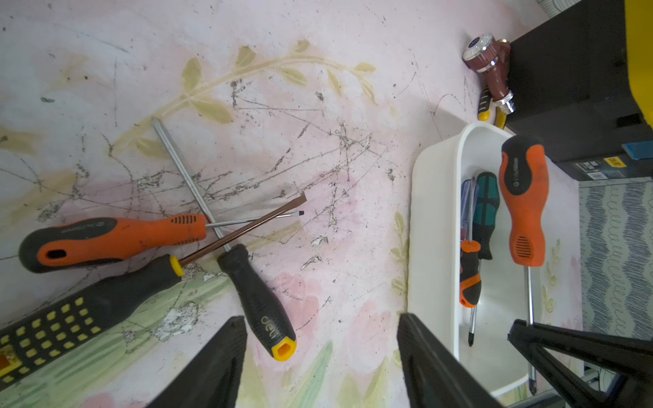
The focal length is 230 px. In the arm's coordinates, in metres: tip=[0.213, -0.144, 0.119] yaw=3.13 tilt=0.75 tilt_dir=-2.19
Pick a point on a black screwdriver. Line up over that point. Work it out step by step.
Black screwdriver: at (261, 300)
Where the gripper would land: (267, 284)
Gap right in the picture ≈ -0.005 m
Gap up in the picture ≈ -0.009 m
Picture right, in the arm's axes = (cos(yaw), sin(yaw)) = (cos(3.13), sin(3.13)) = (-1.000, 0.012)
Picture up, in the arm's axes = (-sin(yaw), cos(yaw)) = (-0.012, -1.000)
Move = gap right × picture right + gap up × picture up = -0.005 × (-1.000, 0.012) + (-0.009) × (-0.012, -1.000) = (0.005, 0.009) m
Target = tip + move = (0.213, -0.144) + (0.005, 0.009) = (0.218, -0.135) m
Distance to move = √(0.005² + 0.009²) = 0.010 m
Already lined up (within 0.02 m)? 0.010 < 0.02, so yes
